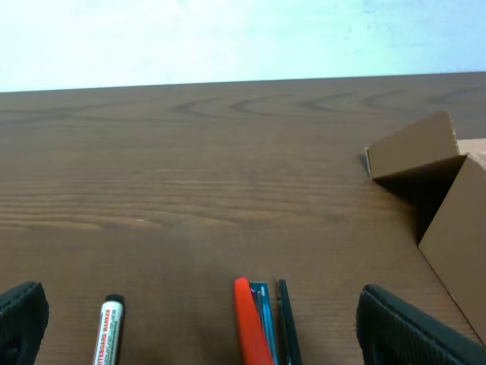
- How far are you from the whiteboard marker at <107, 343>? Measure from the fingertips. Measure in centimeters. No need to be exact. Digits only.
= 16
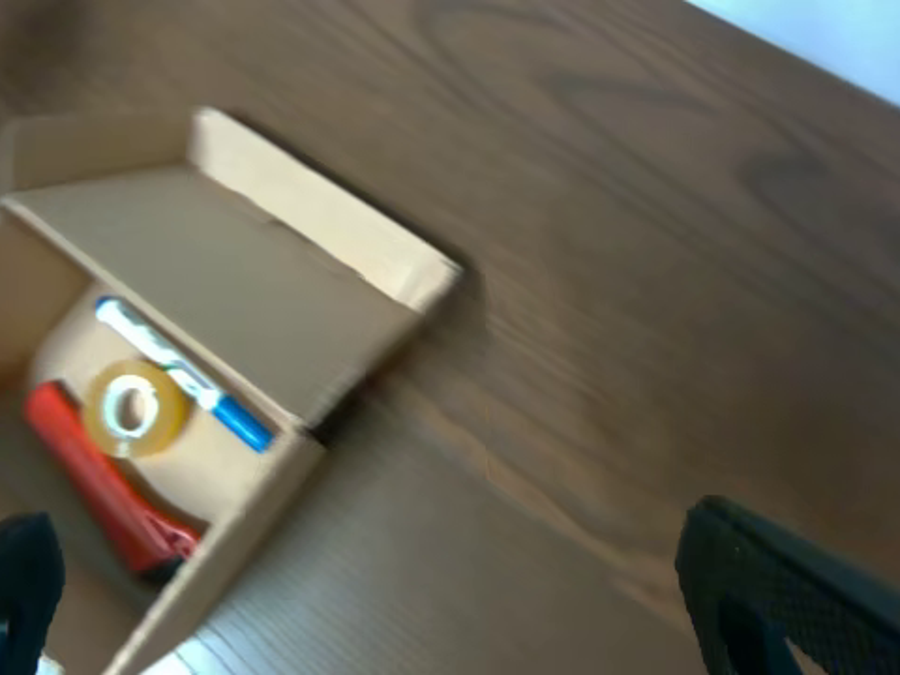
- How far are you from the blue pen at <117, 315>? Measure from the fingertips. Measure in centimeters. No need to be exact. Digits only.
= 31
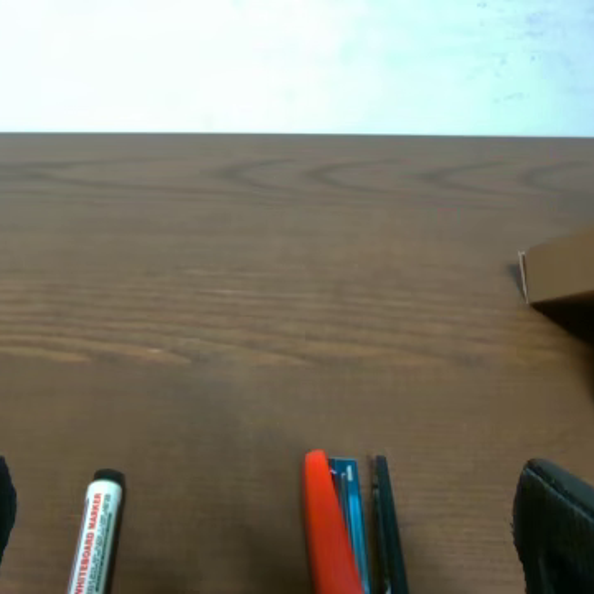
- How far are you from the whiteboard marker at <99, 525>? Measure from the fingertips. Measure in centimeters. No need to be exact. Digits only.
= 17
